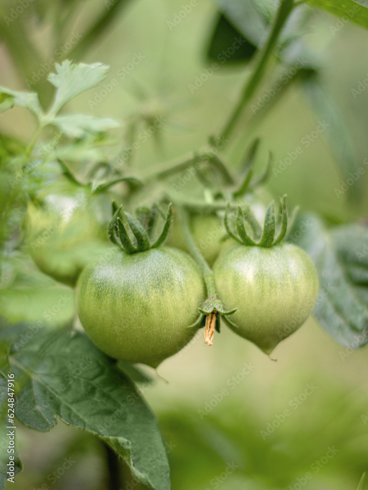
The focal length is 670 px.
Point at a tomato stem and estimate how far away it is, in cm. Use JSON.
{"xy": [197, 252], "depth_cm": 27.3}
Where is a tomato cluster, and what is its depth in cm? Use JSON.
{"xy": [166, 278], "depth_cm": 24.6}
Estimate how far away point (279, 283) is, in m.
0.250
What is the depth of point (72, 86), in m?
0.237
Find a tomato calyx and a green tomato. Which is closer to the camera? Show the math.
Tomato calyx: at (96, 183), depth ≈ 27.0 cm
Green tomato: at (141, 304), depth ≈ 24.2 cm
Depths: 24.2 < 27.0
Closer to the camera: green tomato
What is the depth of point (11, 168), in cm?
22.7
